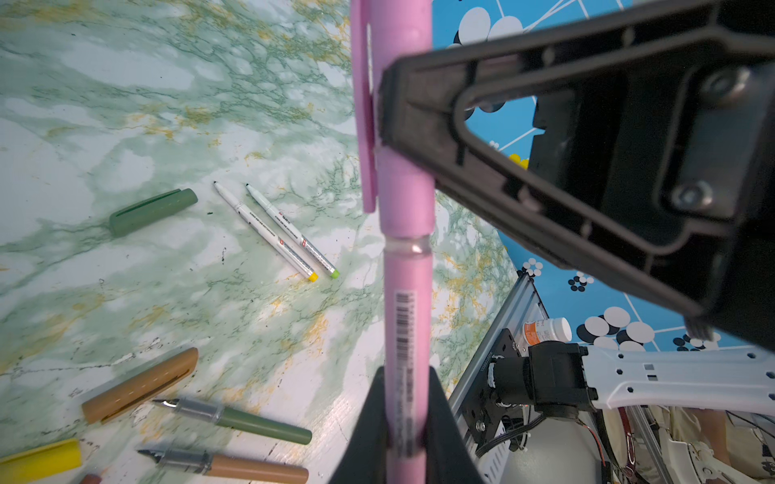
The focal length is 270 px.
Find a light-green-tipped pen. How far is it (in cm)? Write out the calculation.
Pixel: (291, 229)
Edge pixels: (246, 185), (337, 276)
Span in the image = sqrt((337 - 246)^2 + (276 - 185)^2) = 129 px
Actual span ≈ 13.0 cm
Depth = focal length * actual span / span in the image = 270 * 13.0 / 129 = 27.2 cm
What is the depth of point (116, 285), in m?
0.19
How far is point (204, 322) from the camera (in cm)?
22.0
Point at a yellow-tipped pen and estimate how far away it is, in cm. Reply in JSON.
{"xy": [264, 230], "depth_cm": 26.7}
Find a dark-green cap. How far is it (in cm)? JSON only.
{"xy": [152, 210], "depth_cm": 21.2}
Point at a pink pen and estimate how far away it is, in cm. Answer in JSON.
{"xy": [409, 315], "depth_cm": 6.2}
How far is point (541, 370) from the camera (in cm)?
37.8
